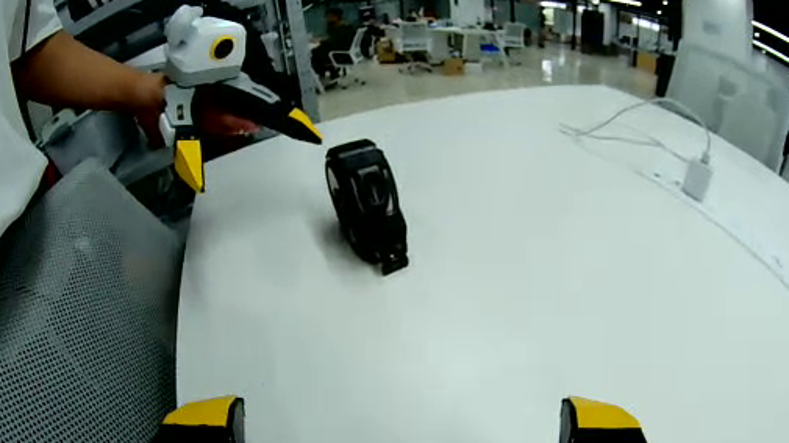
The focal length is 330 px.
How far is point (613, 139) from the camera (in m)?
0.431
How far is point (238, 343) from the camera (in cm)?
20.8
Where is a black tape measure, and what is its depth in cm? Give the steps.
Position in the image: (358, 172)
Edge pixels: (350, 144), (387, 273)
Size in the image = √((387 − 350)² + (273 − 144)²) = 134 px
True size ≈ 10.8 cm
Depth = focal length × true size / size in the image = 330 × 10.8 / 134 = 26.6 cm
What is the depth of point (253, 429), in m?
0.159
